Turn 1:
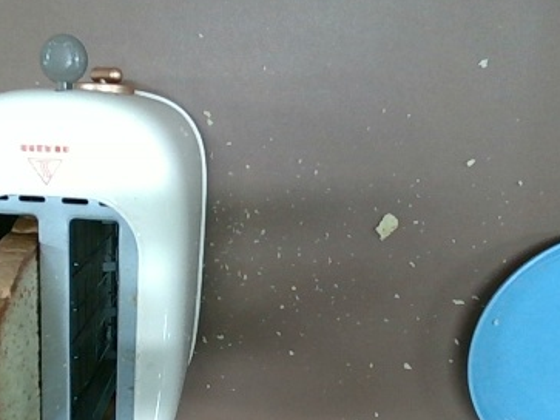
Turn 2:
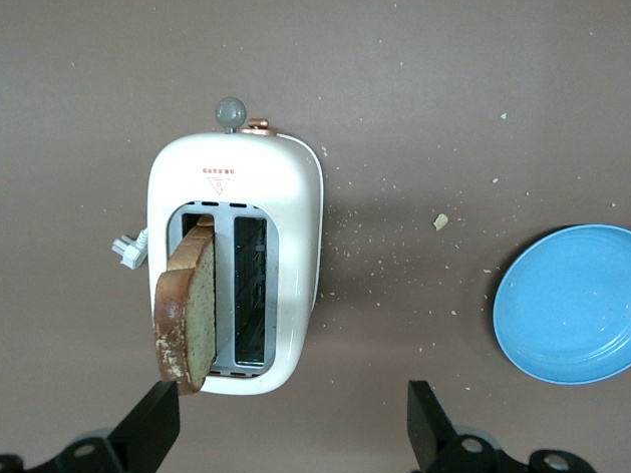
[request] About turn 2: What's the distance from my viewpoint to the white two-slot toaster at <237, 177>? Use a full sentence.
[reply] Judging by eye, the white two-slot toaster at <237, 177> is 28.9 centimeters from the camera.
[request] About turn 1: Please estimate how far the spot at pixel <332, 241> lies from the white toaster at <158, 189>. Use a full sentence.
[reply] The 3D distance between the spot at pixel <332, 241> and the white toaster at <158, 189> comes to 20.3 centimeters.
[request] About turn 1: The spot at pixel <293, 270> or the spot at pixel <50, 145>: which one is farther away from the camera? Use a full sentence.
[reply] Seen from the camera, of the spot at pixel <293, 270> and the spot at pixel <50, 145> the further one is the spot at pixel <293, 270>.
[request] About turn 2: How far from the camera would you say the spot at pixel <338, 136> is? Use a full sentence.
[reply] Judging by eye, the spot at pixel <338, 136> is 43.4 centimeters from the camera.
